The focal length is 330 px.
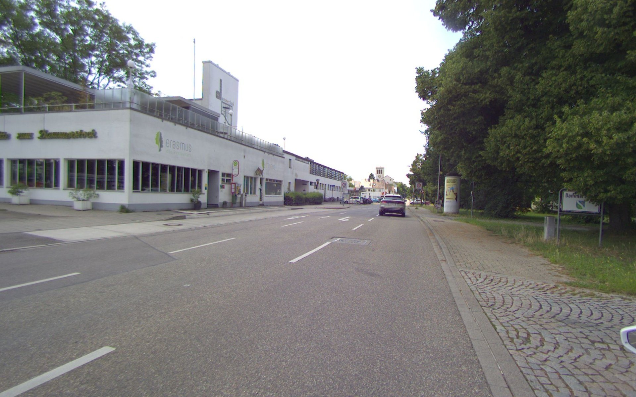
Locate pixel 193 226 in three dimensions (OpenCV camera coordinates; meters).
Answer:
(-5.10, 0.97, 13.12)

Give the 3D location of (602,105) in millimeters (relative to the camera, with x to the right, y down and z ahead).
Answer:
(7499, -2430, 8662)

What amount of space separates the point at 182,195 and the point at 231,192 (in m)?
4.94

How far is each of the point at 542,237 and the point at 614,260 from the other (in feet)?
9.61

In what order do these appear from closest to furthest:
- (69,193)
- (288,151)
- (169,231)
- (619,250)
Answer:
(619,250), (169,231), (69,193), (288,151)

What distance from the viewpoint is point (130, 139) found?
1622cm

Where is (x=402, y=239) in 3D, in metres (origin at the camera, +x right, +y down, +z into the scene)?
(2.55, 1.16, 10.13)

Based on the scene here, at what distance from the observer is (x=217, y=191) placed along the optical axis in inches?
935

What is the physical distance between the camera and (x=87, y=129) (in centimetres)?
1638

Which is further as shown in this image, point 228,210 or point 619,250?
point 228,210

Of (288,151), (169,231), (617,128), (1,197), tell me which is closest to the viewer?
(617,128)

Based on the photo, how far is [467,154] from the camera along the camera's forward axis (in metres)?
14.8

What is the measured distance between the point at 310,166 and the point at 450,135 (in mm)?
47799

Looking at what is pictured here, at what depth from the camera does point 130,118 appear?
53.3 feet

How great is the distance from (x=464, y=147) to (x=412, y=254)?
31.5ft

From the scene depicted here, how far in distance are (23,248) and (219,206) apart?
13985 mm

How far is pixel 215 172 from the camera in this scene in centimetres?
2358

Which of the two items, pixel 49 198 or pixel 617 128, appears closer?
pixel 617 128

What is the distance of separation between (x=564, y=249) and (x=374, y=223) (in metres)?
7.81

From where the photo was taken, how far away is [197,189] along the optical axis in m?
20.5

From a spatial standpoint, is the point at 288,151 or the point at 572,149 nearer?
the point at 572,149

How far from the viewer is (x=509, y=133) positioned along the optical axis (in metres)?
11.2

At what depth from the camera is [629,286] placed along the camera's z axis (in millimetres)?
5658
